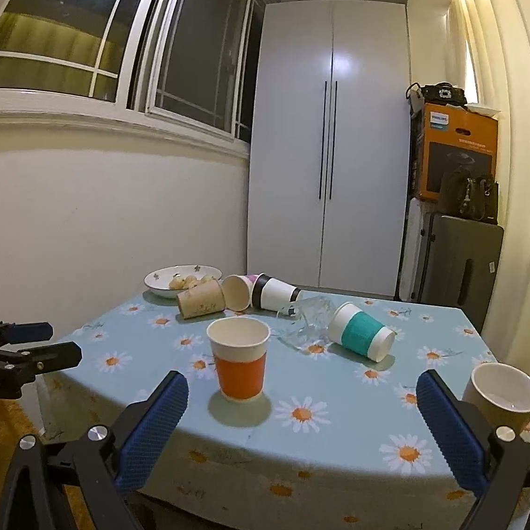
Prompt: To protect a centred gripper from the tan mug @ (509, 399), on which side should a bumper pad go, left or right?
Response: Right.

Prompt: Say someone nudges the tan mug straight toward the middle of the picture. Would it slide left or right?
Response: Left.

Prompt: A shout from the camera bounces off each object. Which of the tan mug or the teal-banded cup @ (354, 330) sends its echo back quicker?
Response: The tan mug.

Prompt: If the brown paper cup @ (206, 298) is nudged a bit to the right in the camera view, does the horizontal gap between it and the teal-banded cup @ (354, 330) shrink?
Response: Yes.

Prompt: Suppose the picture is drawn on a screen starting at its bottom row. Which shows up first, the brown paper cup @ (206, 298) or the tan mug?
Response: The tan mug.

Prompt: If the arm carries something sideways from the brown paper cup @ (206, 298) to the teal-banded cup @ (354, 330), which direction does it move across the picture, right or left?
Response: Right.

